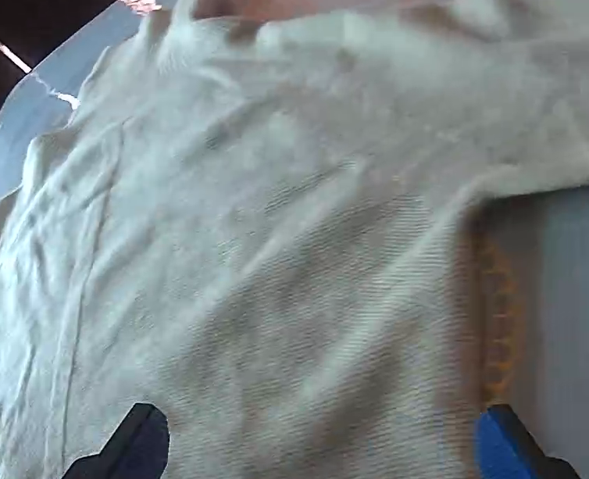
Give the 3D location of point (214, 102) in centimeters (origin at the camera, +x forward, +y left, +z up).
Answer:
(33.5, 5.8, 9.9)

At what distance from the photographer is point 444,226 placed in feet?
0.580

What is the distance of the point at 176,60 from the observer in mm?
408

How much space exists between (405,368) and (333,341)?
0.109 feet

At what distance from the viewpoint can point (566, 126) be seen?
0.172m

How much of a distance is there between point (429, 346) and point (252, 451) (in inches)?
3.29

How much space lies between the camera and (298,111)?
0.909 ft

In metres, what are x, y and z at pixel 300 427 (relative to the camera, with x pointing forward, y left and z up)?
(0.175, -0.002, -0.072)

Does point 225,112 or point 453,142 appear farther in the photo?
point 225,112

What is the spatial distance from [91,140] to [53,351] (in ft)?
0.702

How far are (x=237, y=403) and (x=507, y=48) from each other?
21.1 cm

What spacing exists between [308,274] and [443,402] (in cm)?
8.3

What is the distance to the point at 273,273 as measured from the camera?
0.728 ft

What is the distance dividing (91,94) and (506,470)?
53.6 cm

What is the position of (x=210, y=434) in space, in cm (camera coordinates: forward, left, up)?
(19.7, 3.8, -8.5)

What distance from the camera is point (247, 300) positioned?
0.222m

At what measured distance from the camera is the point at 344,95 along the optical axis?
261 millimetres

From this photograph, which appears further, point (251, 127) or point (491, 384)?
point (251, 127)

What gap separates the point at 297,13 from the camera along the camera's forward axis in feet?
1.147

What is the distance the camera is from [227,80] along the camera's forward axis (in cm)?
34.0

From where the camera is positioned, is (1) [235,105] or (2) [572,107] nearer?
(2) [572,107]
